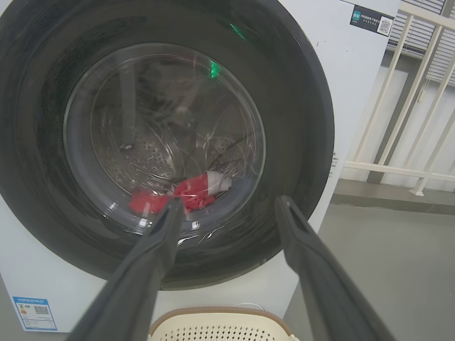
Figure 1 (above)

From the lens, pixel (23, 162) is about 31.3 centimeters away.
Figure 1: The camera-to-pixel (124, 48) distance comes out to 29.8 centimeters.
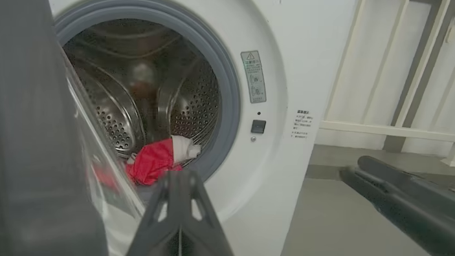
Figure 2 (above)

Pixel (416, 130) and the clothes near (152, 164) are 165.0 centimeters apart.
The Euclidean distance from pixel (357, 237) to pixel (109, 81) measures 95.8 centimeters.
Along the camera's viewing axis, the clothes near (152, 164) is 56.8 centimeters out.
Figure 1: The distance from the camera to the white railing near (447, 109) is 146.5 centimeters.
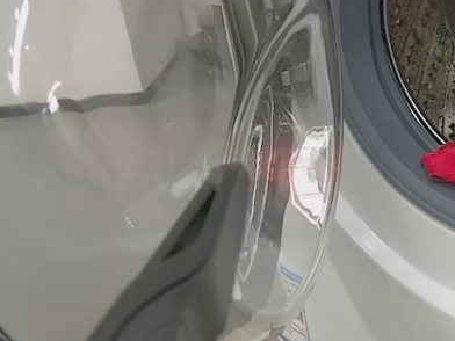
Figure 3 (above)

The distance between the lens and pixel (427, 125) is 56.4 centimeters.
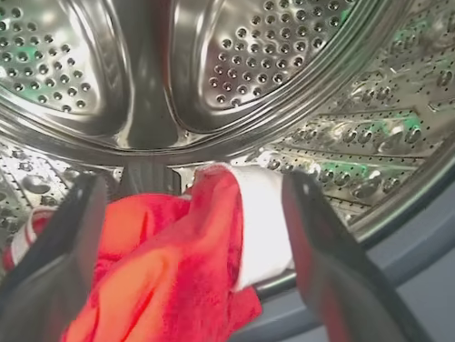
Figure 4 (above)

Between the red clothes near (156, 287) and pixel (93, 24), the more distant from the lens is pixel (93, 24).
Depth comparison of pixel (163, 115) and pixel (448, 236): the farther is pixel (163, 115).
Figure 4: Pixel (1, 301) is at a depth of 7.1 centimeters.
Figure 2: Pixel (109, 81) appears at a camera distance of 79.9 centimeters.
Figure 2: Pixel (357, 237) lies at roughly 112.9 centimeters from the camera.
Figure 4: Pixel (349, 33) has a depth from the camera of 43.1 centimeters.
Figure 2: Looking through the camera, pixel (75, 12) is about 41.2 centimeters away.
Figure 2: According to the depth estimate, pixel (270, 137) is 53.6 centimeters from the camera.
